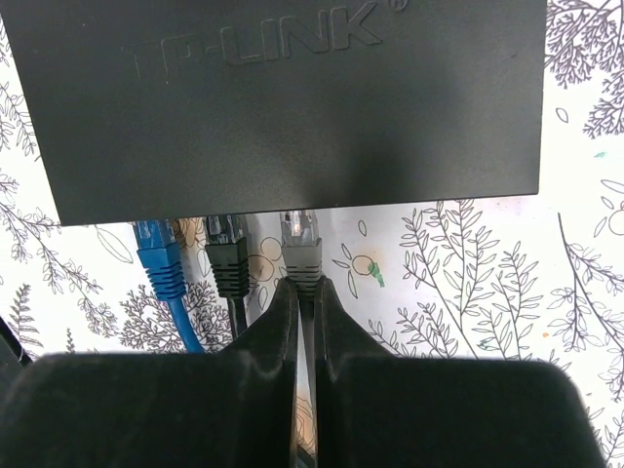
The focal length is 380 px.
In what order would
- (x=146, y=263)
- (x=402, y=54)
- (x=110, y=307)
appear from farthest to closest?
1. (x=110, y=307)
2. (x=146, y=263)
3. (x=402, y=54)

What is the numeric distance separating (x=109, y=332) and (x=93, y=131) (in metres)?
0.101

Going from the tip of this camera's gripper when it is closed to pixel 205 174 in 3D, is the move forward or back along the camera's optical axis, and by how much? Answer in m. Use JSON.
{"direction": "back", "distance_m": 0.028}

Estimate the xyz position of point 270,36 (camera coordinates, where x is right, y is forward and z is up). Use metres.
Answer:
(-0.012, 0.107, 0.057)

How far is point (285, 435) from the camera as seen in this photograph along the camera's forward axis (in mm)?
61

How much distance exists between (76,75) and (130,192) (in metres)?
0.039

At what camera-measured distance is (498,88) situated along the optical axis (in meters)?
0.101

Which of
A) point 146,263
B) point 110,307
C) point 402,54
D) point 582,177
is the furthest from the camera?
point 110,307

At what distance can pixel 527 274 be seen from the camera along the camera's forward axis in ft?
0.445

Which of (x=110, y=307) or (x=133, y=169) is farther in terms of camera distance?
(x=110, y=307)

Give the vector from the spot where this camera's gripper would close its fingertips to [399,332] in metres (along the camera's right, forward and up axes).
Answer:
(0.036, 0.002, -0.018)

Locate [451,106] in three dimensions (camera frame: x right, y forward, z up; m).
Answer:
(0.038, 0.104, 0.036)

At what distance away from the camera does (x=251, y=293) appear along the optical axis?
0.160 metres

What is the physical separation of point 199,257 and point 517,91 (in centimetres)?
12.7

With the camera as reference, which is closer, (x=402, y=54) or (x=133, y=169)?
(x=402, y=54)

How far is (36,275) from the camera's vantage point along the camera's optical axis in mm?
180

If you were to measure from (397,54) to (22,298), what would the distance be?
201 mm

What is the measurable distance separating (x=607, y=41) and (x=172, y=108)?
0.132 metres

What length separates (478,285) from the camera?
5.52 inches

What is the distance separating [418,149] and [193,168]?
69 mm

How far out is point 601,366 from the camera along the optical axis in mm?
139

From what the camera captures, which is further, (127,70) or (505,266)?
(505,266)

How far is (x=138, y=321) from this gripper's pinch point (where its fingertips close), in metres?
0.085

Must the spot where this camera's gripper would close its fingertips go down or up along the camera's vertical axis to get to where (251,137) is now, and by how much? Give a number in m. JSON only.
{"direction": "up", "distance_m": 0.049}

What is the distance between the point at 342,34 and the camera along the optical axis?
104 mm

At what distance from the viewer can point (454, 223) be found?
0.446 feet

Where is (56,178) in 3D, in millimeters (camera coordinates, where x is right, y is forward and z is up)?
(-89, 131, 21)
